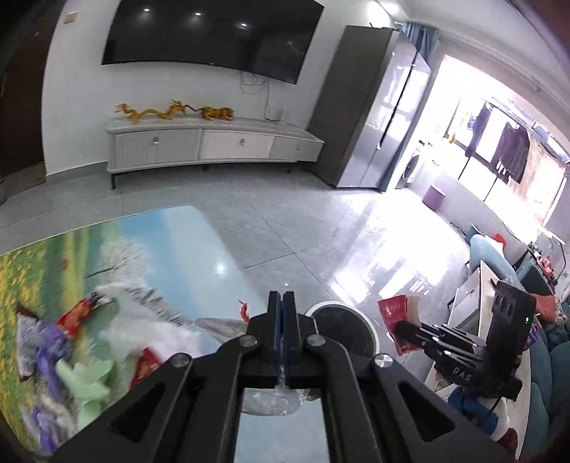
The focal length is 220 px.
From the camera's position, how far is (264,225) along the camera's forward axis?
1.28m

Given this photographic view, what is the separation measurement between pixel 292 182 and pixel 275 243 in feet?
2.87

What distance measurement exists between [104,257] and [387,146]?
8.355ft

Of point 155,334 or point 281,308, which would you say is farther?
point 155,334

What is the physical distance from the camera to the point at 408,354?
33.13 inches

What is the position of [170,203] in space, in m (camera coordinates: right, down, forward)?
(-0.672, -0.222, 1.180)

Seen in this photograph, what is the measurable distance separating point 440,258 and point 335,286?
152.0 centimetres

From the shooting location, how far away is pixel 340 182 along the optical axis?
2.02m

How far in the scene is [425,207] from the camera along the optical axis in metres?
3.05

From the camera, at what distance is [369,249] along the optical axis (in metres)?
1.45

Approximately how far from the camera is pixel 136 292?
20.4cm

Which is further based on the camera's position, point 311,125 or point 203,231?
point 311,125

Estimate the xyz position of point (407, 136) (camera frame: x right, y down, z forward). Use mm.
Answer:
(1525, -1262, 2131)

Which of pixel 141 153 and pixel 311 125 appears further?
pixel 311 125

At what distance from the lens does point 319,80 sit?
5.717 feet

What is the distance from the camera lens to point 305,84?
1.71m

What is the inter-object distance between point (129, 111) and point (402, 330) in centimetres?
162.8

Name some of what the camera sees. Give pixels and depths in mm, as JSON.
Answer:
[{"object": "white TV cabinet", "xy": [214, 144], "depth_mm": 1399}, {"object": "flower-print table", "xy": [171, 242], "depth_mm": 355}, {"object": "bin", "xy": [342, 326], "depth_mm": 660}, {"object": "dark fridge", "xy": [374, 107], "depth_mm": 1540}]
